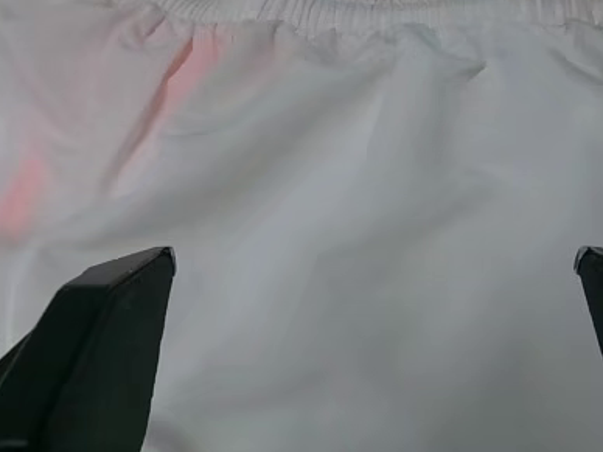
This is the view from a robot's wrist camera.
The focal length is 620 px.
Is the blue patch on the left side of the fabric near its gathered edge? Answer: The patches of colour on the left side of the fabric are pink, not blue, and one of them is near the gathered edge.
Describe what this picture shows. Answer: A close view of white fabric, possibly a garment, with a gathered edge along the top and pinkish patches at the left, seen between two dark gripper fingers.
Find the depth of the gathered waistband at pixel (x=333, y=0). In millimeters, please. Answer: roughly 244 mm
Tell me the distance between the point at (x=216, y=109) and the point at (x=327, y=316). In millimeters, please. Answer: roughly 89 mm
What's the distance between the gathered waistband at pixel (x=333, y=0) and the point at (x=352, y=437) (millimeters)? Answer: roughly 170 mm
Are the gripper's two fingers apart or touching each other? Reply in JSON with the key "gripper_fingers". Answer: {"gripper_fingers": "apart"}
